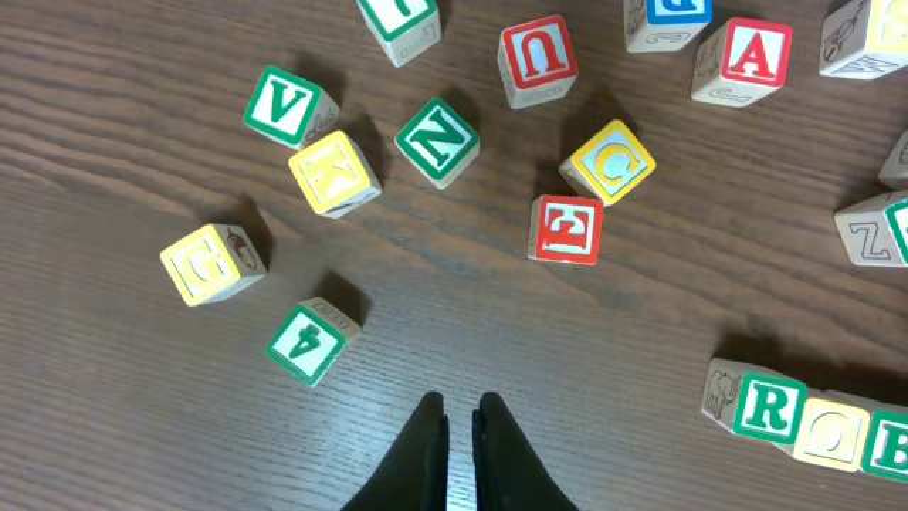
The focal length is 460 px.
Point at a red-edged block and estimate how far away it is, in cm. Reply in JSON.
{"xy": [565, 220], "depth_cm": 21.3}
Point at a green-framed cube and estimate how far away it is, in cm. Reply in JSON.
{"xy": [436, 141], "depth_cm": 21.3}
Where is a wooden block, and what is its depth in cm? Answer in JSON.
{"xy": [742, 56], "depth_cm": 20.9}
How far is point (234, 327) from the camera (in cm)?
24.8
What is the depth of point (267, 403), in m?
0.25
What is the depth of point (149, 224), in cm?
24.8
